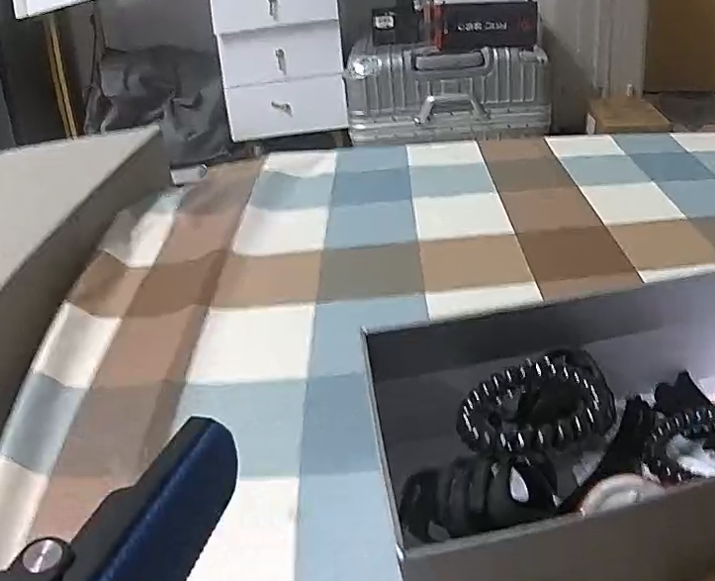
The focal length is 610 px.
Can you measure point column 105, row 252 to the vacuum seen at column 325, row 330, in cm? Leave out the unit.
not in view
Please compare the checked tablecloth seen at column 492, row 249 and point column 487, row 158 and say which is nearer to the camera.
checked tablecloth seen at column 492, row 249
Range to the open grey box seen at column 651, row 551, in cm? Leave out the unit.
15.2
